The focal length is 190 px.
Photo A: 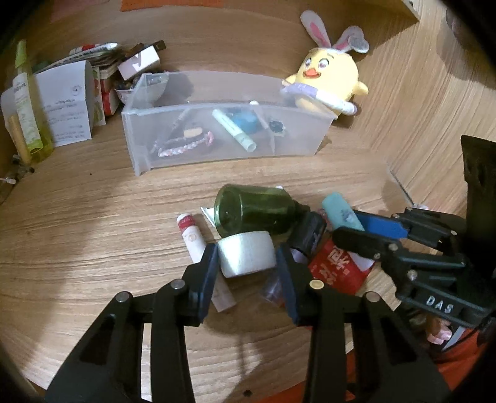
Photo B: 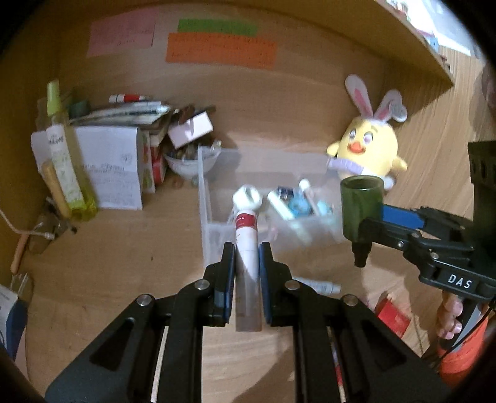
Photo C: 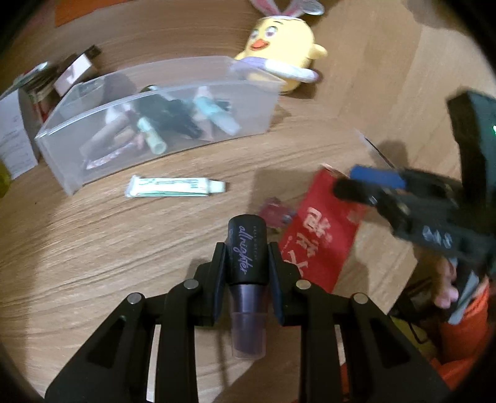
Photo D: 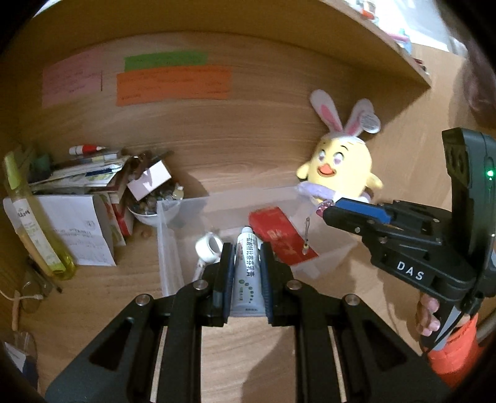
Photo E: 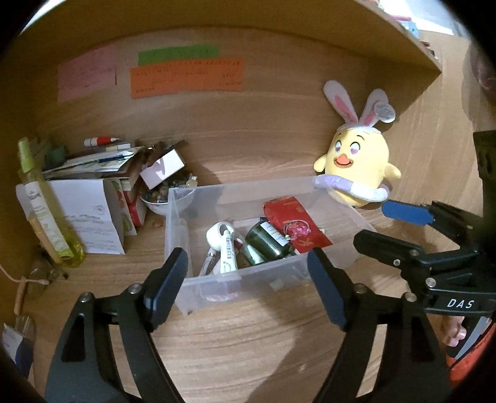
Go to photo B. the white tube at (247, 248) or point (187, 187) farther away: point (187, 187)
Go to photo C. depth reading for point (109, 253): 11 cm
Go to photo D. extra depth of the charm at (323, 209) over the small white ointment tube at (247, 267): 8 cm
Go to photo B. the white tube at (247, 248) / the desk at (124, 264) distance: 18 cm
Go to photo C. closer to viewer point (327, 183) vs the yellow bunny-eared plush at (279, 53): point (327, 183)
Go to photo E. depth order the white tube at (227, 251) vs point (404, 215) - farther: the white tube at (227, 251)
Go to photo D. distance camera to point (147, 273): 25 cm
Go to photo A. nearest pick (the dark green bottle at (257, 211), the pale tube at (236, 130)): the dark green bottle
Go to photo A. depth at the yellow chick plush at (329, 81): 30 cm
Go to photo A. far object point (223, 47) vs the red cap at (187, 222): point (223, 47)
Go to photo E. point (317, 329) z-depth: 18 cm
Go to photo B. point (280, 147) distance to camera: 43 cm
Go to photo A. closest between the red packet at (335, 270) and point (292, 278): point (292, 278)
